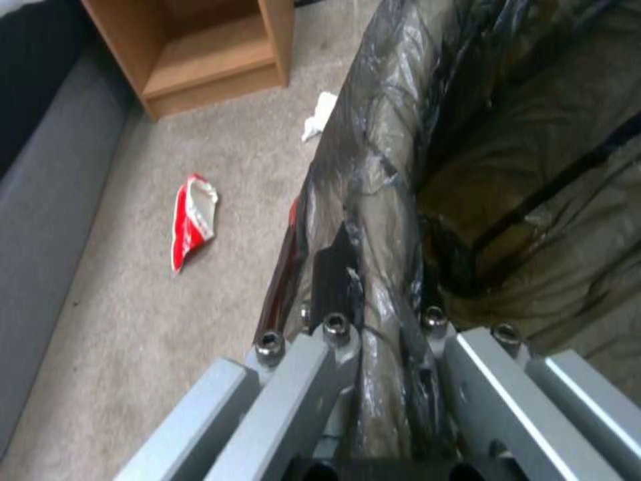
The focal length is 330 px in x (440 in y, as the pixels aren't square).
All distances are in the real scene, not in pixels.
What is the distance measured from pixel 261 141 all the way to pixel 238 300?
0.318m

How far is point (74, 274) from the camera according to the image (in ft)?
2.383

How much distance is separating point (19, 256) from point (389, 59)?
750 mm

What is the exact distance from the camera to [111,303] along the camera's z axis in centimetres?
66.7

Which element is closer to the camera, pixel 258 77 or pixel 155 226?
pixel 155 226

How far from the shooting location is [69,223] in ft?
2.356

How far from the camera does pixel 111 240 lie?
0.751m

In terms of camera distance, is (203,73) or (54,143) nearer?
(54,143)

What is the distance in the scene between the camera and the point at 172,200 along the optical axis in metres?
0.764

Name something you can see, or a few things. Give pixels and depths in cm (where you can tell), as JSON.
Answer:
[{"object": "snack packet", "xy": [192, 220], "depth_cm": 63.4}, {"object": "tissue", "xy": [319, 114]}, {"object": "carpet", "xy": [168, 321], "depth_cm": 61.6}]

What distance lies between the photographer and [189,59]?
0.897 meters

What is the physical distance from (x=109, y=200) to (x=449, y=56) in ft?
2.933

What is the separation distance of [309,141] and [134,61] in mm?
510

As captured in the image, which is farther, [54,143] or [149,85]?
[149,85]

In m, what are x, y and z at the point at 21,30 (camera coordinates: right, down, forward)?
(-0.575, -0.314, 0.632)

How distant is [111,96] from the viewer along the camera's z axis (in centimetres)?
89.3

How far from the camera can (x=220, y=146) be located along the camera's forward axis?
2.658 feet

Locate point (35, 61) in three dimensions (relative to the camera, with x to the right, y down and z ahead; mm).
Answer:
(-577, -283, 665)
